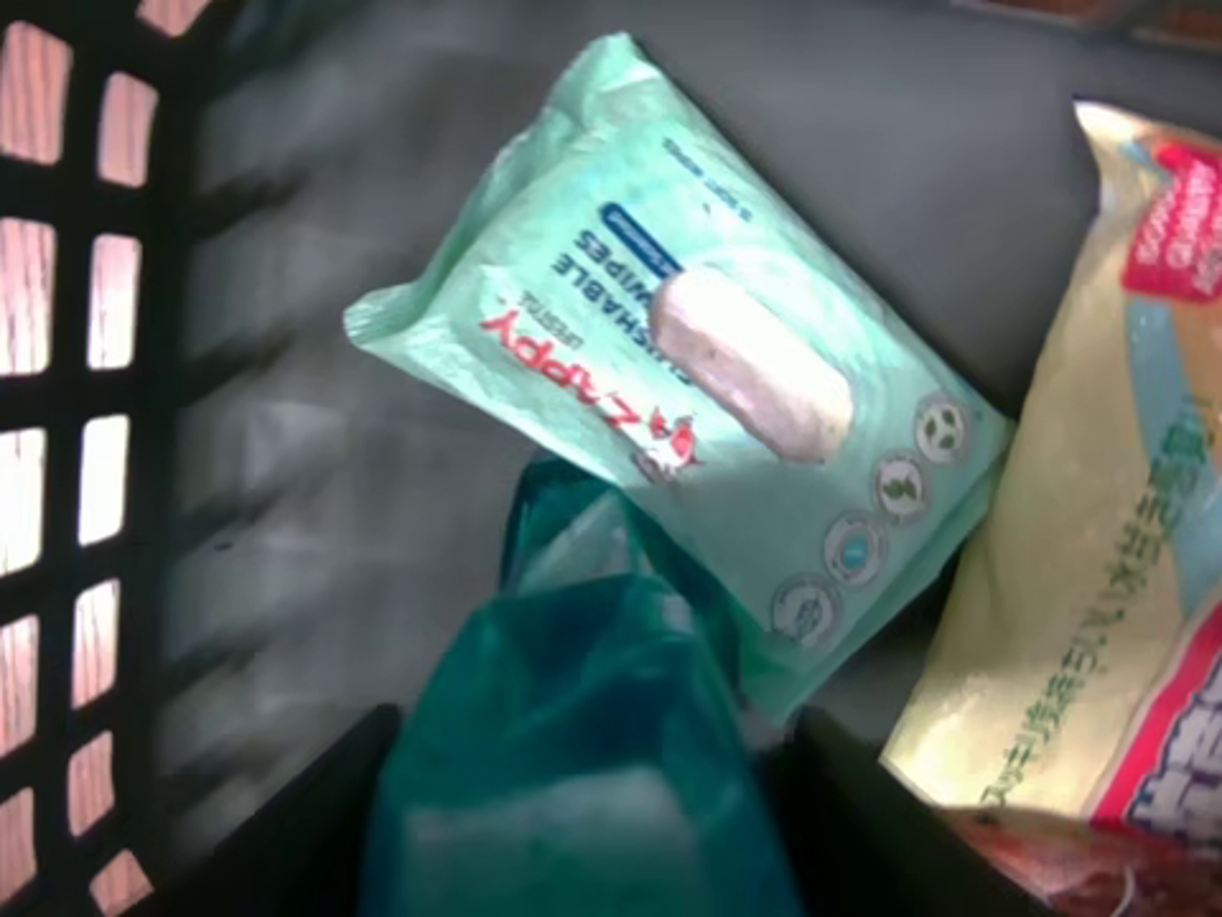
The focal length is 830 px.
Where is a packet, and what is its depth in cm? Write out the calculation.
Position in the image: (635, 309)
Edge pixels: (482, 182), (925, 585)
Apparent size = sqrt((925 - 482)^2 + (585 - 182)^2) = 599 px
Actual size ≈ 11.6 cm
Distance from the camera = focal length * actual size / apparent size = 830 * 11.6 / 599 = 16.1 cm
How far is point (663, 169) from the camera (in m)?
0.153
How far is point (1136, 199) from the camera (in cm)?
15.4
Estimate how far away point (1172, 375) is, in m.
0.150
